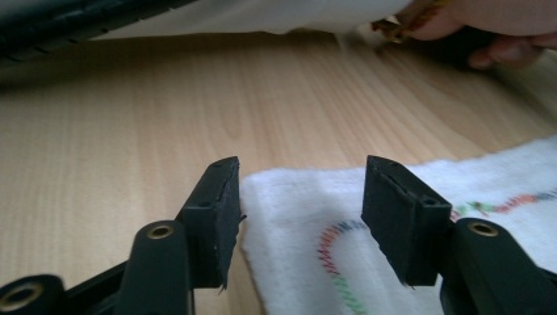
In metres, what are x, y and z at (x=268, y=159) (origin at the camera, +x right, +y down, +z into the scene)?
(-0.004, 0.000, 0.131)

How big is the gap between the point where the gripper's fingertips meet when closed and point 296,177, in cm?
1.5

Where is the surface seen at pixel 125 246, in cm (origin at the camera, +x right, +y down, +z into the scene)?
(-5.7, 3.3, 10.6)

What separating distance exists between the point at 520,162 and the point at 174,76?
185 millimetres

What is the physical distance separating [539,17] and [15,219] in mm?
240

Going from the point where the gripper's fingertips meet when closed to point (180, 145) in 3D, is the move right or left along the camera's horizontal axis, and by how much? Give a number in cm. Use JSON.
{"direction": "left", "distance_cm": 5.3}

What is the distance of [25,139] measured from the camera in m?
0.123

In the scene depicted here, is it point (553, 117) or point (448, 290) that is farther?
point (553, 117)

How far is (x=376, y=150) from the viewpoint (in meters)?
0.140

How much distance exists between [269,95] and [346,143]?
4.7 cm

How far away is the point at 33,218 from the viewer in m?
0.108

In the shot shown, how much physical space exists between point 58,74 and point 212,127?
8.5 cm

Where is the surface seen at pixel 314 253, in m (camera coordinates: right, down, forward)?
(0.015, 0.038, 0.112)

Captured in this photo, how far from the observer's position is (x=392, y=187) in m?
0.079

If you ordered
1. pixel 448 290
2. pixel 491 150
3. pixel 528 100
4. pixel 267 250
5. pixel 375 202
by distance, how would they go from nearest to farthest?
pixel 448 290 < pixel 375 202 < pixel 267 250 < pixel 491 150 < pixel 528 100

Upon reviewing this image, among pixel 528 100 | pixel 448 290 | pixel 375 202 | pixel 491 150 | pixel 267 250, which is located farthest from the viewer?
pixel 528 100

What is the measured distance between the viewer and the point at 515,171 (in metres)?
0.142

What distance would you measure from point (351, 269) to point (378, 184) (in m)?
0.043

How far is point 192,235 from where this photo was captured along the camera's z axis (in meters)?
0.068

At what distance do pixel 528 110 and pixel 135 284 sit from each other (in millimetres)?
213

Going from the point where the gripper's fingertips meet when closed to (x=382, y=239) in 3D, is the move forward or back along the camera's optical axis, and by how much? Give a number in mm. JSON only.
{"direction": "back", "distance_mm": 27}

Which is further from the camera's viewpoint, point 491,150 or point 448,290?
point 491,150

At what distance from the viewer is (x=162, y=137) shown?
0.430 feet

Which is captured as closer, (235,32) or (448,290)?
(448,290)

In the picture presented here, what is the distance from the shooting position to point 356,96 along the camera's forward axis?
15.6 centimetres

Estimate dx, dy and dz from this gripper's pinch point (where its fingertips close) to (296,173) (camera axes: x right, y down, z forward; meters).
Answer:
(-0.001, -0.001, 0.016)

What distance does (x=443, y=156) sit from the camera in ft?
0.466
